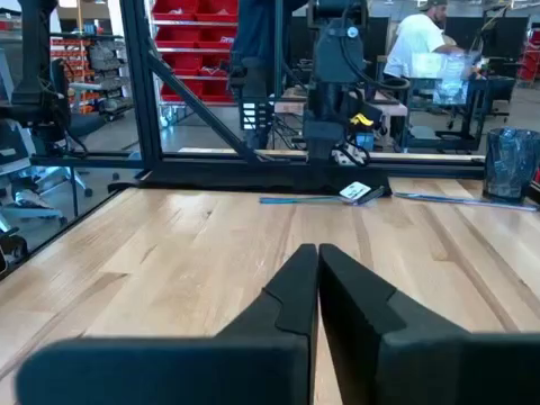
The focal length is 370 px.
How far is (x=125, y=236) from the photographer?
505 millimetres

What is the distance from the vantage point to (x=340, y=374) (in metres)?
0.082

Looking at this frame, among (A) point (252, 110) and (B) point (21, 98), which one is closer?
(B) point (21, 98)

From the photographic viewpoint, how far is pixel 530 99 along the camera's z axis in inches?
196.73

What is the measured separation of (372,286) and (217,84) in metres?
6.008

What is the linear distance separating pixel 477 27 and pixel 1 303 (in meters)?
5.335

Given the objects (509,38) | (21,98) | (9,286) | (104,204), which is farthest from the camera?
(509,38)

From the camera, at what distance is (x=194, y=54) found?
5.642m

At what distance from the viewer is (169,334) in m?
0.327

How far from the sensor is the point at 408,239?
489 millimetres

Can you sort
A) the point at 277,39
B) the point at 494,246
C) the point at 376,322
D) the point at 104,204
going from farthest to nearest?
the point at 277,39
the point at 104,204
the point at 494,246
the point at 376,322

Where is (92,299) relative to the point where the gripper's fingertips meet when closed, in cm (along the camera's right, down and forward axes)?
(-19.5, 8.2, 26.7)

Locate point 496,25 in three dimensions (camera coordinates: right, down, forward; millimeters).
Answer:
(2751, -2149, 4256)

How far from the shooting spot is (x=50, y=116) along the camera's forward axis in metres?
0.771

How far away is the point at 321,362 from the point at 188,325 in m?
0.125

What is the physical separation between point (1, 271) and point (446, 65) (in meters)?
3.921

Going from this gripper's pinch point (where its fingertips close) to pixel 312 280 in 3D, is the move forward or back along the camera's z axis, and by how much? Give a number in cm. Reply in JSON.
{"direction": "back", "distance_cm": 3.0}

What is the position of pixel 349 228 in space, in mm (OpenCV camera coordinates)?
(114, 38, 517)

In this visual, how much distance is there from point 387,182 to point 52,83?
2.315 feet

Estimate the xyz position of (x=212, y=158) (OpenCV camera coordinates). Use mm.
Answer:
(-129, -100, 823)

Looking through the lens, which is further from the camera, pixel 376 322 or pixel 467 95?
pixel 467 95

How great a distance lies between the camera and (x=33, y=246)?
480mm

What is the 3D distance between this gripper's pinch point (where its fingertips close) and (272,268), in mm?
323

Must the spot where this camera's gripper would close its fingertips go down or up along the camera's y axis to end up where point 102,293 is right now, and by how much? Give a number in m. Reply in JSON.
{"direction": "down", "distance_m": 0.077}

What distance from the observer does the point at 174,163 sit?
0.790m

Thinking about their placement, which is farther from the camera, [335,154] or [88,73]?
[88,73]

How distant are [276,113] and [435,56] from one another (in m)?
2.077
